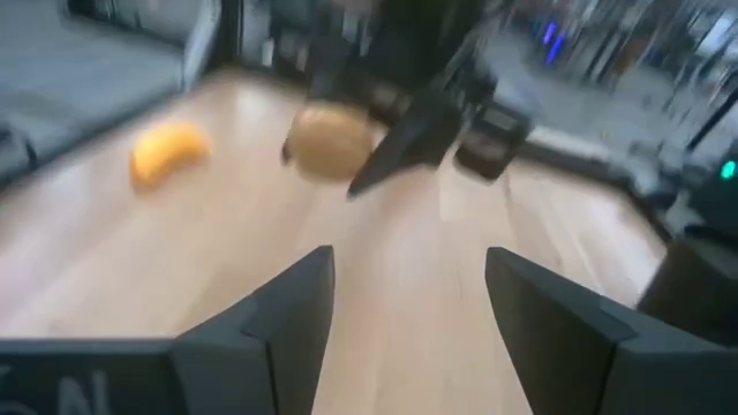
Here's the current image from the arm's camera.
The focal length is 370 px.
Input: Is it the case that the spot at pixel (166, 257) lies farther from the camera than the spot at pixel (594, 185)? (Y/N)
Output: N
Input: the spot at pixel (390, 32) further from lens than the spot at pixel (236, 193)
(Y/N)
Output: N
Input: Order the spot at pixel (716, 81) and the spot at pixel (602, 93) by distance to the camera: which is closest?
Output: spot at pixel (716, 81)
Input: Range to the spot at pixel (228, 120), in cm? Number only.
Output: 51
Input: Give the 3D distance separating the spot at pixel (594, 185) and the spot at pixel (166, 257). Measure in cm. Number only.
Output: 67
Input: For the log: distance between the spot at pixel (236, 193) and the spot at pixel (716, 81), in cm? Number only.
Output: 508
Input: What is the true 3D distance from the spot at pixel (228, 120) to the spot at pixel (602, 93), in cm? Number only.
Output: 519
